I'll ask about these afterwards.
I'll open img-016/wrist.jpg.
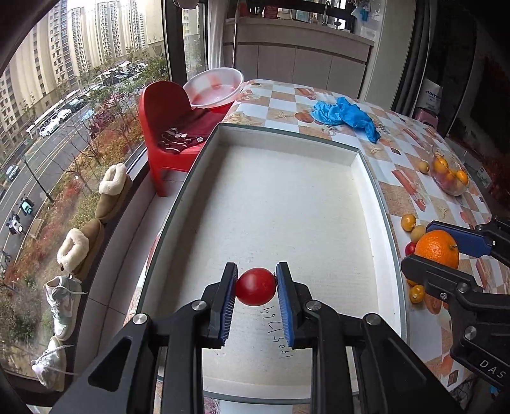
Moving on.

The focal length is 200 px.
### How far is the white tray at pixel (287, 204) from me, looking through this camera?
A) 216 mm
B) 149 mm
A) 216 mm

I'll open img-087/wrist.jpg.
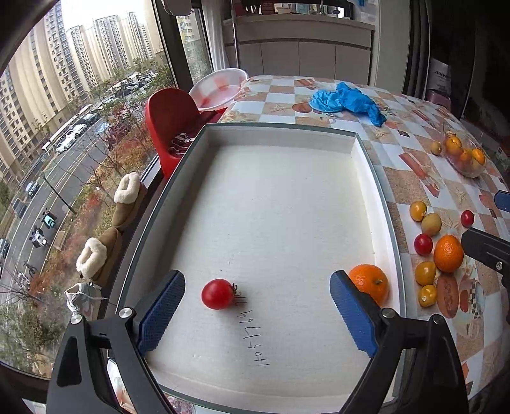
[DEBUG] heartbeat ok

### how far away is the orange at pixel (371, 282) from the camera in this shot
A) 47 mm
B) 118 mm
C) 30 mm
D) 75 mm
B) 118 mm

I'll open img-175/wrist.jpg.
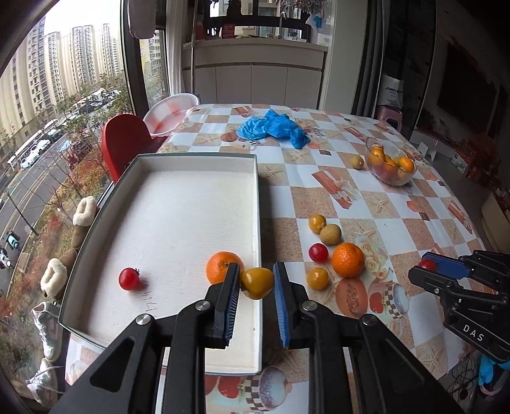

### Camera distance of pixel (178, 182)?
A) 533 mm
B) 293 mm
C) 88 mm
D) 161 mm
B) 293 mm

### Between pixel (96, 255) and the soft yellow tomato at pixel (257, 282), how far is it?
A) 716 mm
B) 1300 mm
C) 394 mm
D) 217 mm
D) 217 mm

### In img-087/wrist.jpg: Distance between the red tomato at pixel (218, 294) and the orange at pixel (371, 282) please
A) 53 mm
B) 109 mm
B) 109 mm

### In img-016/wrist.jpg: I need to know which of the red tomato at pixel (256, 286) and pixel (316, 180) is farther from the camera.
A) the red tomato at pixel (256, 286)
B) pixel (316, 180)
B) pixel (316, 180)

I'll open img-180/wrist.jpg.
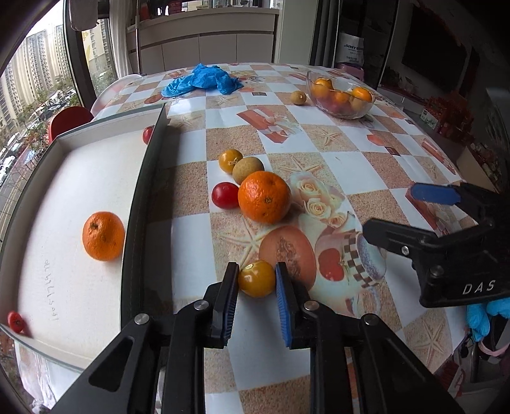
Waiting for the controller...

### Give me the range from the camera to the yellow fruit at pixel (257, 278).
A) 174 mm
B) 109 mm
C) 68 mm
B) 109 mm

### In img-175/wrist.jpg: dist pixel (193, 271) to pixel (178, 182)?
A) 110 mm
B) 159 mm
B) 159 mm

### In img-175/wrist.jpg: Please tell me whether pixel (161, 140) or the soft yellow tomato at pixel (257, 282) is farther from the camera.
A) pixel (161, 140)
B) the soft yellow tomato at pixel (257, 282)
A) pixel (161, 140)

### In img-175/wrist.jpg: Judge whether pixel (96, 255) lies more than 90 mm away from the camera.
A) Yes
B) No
A) Yes

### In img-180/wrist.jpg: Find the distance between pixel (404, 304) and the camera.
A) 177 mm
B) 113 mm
B) 113 mm

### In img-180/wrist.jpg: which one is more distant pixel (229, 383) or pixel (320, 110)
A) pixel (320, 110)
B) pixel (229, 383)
A) pixel (320, 110)

